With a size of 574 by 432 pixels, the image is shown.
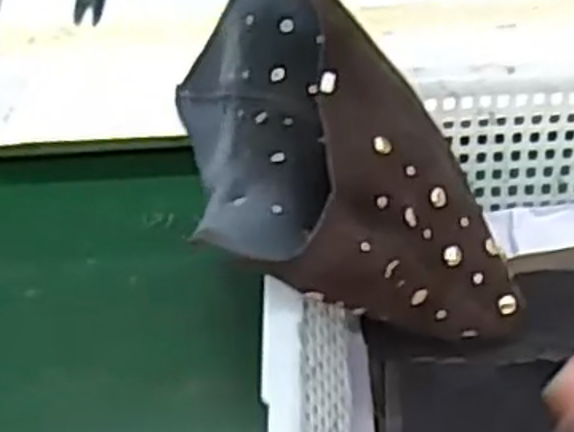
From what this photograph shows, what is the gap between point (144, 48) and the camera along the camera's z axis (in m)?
0.731

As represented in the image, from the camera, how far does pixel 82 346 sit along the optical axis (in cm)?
60.7

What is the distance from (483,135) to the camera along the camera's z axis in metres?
0.590

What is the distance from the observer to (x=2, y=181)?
0.700 metres

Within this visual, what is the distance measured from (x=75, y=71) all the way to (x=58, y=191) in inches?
3.56

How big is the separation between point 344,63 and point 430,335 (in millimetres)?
160

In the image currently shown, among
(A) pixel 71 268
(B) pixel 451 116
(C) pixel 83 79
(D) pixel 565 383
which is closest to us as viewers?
(D) pixel 565 383

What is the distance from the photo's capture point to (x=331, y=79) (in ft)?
1.664

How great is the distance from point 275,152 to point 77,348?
187 millimetres

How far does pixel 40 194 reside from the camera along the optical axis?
0.691 m

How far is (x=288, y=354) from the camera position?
0.461 metres

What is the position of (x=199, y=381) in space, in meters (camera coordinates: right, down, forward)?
(-0.054, 0.102, 0.589)

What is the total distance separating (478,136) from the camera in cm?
59.2

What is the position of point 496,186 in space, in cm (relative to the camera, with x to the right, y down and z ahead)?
(13.5, -1.9, 61.1)

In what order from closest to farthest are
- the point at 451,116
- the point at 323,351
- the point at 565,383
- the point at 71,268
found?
the point at 565,383 → the point at 323,351 → the point at 451,116 → the point at 71,268

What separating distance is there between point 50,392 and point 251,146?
19.8cm

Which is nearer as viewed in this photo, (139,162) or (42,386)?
(42,386)

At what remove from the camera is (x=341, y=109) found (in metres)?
0.506

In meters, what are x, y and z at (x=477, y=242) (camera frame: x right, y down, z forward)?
(0.108, 0.015, 0.537)

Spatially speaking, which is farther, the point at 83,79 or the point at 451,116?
the point at 83,79

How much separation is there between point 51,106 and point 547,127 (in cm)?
34.6

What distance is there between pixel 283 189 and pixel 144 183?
0.711 ft

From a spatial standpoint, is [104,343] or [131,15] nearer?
[104,343]
